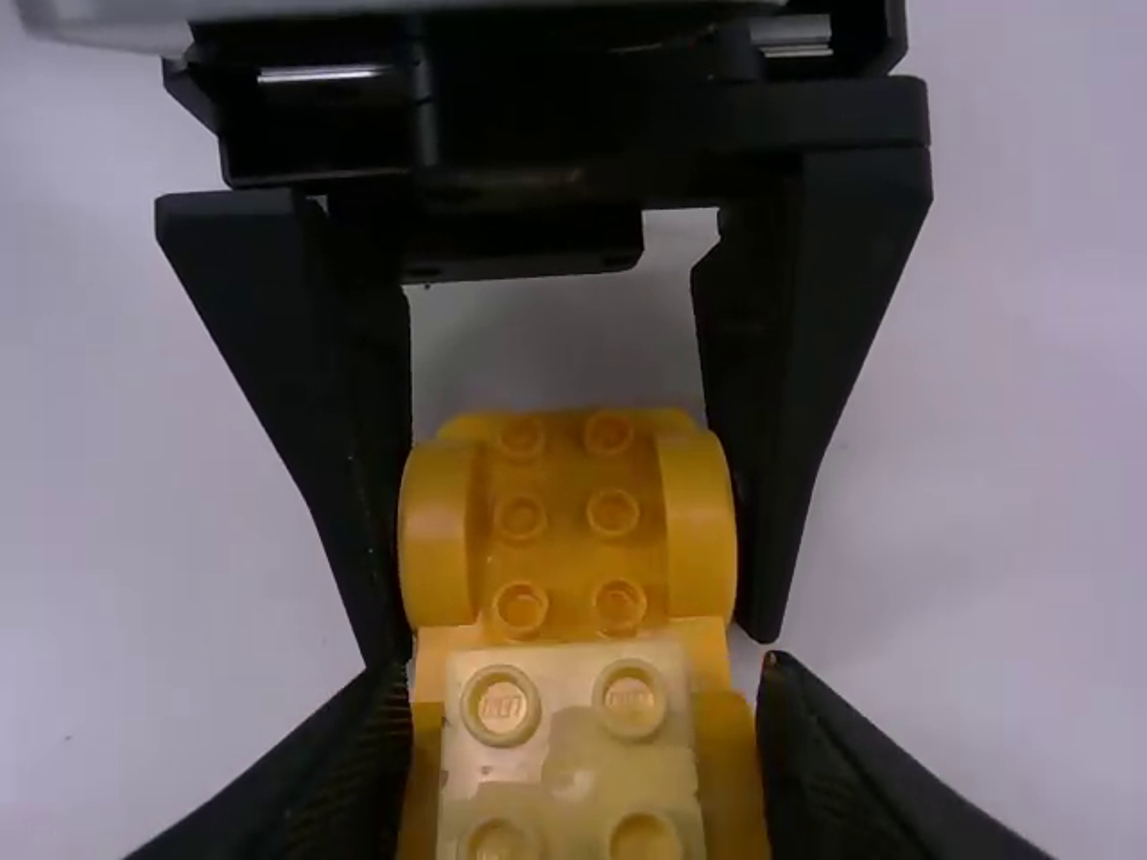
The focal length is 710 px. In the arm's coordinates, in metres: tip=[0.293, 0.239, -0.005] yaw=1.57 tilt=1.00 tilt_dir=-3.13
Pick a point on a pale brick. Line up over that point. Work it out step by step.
Pale brick: at (569, 753)
Where the gripper would land: (580, 695)
Offset right in the picture ≈ -0.001 m
Offset up in the picture ≈ -0.007 m
Picture right, in the arm's axes = (cos(yaw), sin(yaw)) = (cos(1.57), sin(1.57)) = (0.001, 1.000)
Picture up, in the arm's axes = (-sin(yaw), cos(yaw)) = (-1.000, 0.001)
Move = offset right * picture right + offset up * picture up = -0.001 * (0.001, 1.000) + (-0.007) * (-1.000, 0.001) = (0.007, -0.001) m
New position = tip + move = (0.293, 0.239) + (0.007, -0.001) = (0.300, 0.238) m
Length of the move = sqrt(0.007^2 + (-0.001)^2) = 0.007 m
Lined up before the move (within 0.02 m)? 0.007 < 0.02, so yes
